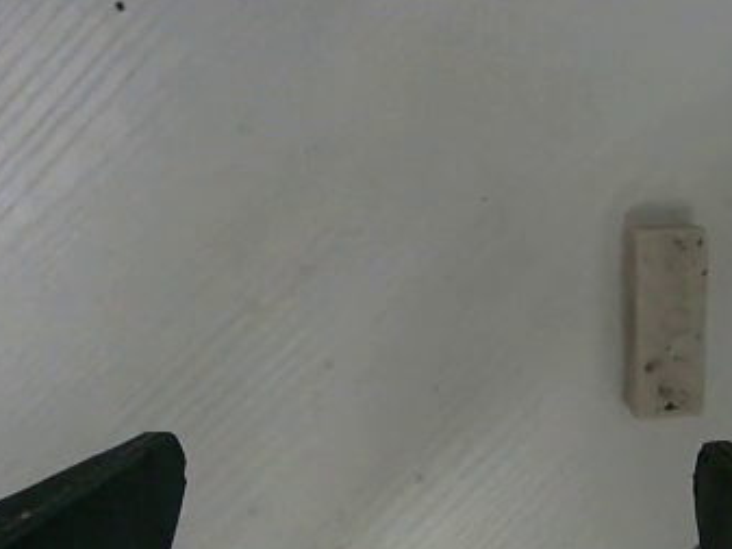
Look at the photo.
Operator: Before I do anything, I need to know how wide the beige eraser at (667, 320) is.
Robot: 0.9 inches
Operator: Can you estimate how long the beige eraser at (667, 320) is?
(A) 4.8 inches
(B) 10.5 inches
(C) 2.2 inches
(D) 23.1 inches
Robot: C
